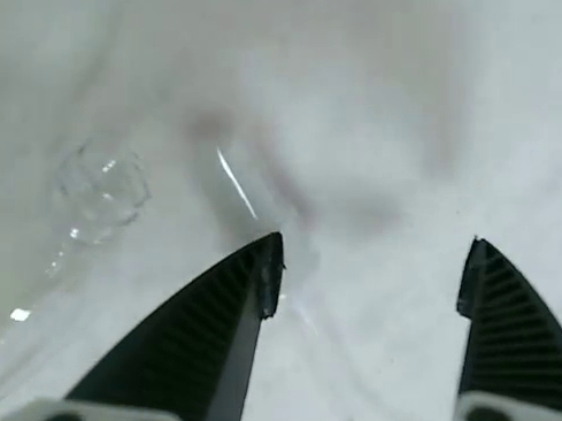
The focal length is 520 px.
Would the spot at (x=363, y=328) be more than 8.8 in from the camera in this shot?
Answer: no
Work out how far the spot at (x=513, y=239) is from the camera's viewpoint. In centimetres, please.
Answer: Looks like 15 cm.
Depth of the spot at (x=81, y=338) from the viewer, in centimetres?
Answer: Its depth is about 16 cm.
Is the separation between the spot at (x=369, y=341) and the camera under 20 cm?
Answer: yes
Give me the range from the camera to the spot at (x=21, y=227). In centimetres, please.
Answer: Looks like 15 cm.
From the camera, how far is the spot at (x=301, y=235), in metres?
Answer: The camera is 0.15 m from the spot at (x=301, y=235).
